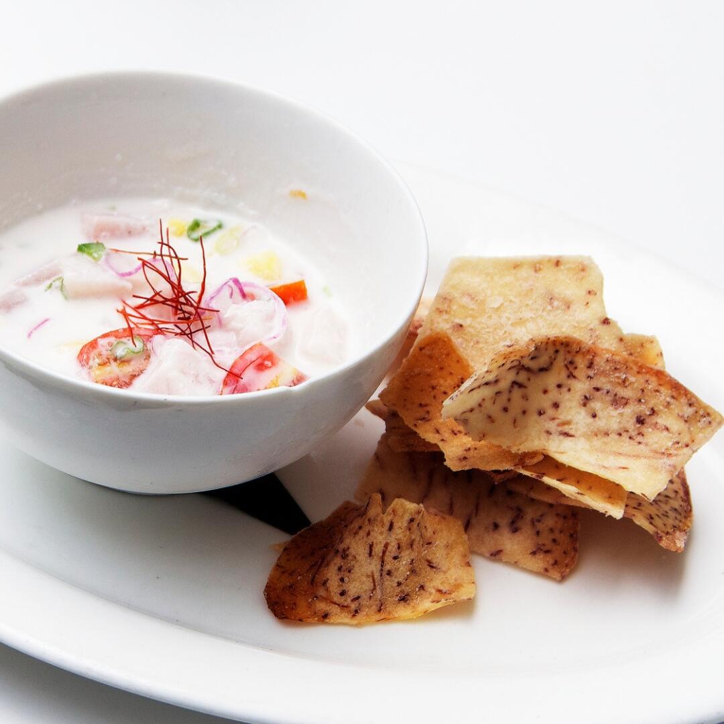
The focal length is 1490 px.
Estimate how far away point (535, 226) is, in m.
0.498
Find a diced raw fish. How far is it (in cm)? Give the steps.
Pixel: (91, 279)
Edges: (61, 271), (130, 290)
Size in pixels = sqrt((130 - 61)^2 + (290 - 271)^2) = 72 px
True size: about 2.1 cm
Distance = focal length * true size / size in pixels = 1490 * 2.1 / 72 = 43.5 cm
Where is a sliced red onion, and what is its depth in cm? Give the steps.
Pixel: (251, 296)
Edges: (220, 284), (286, 322)
Size in pixels = sqrt((286 - 220)^2 + (322 - 284)^2) = 76 px
True size: about 2.2 cm
Distance = focal length * true size / size in pixels = 1490 * 2.2 / 76 = 43.1 cm
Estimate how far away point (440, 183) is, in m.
0.508
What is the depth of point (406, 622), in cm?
38.5
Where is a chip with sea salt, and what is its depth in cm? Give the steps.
Pixel: (487, 330)
Edges: (404, 421), (582, 256)
Size in pixels = sqrt((582 - 404)^2 + (421 - 256)^2) = 243 px
True size: about 6.9 cm
Distance = focal length * true size / size in pixels = 1490 * 6.9 / 243 = 42.3 cm
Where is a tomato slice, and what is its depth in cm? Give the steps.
Pixel: (260, 372)
Edges: (224, 378), (306, 375)
Size in pixels = sqrt((306 - 224)^2 + (378 - 375)^2) = 82 px
True size: about 2.2 cm
Distance = focal length * true size / size in pixels = 1490 * 2.2 / 82 = 40.0 cm
